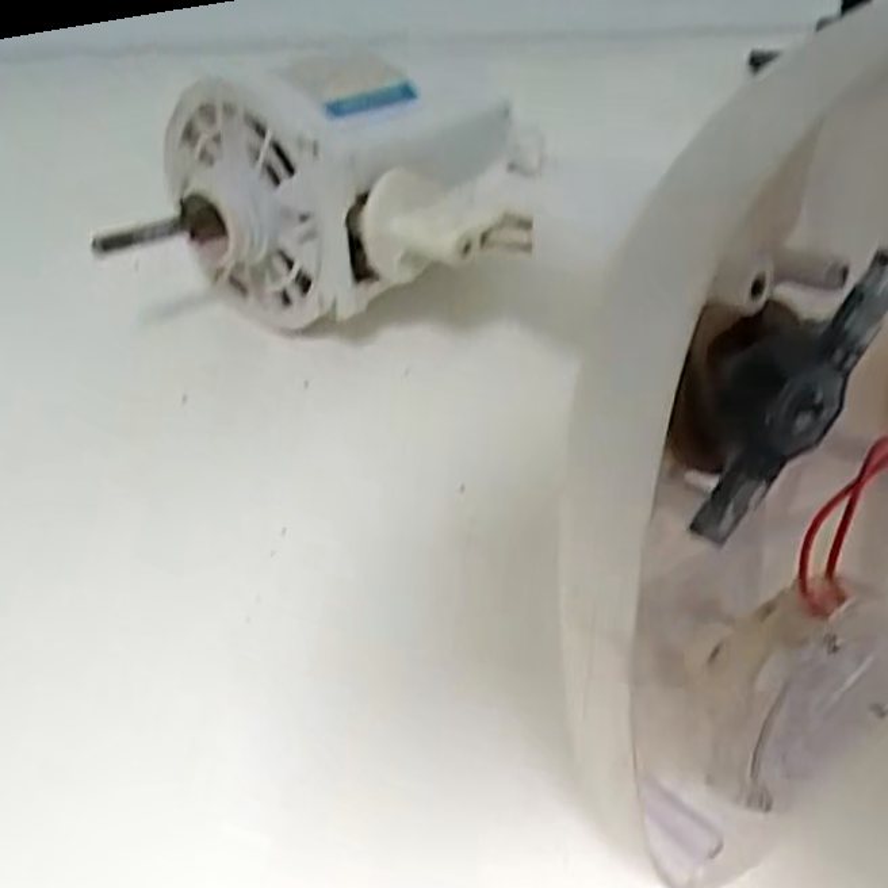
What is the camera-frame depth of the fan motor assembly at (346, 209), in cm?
38.3
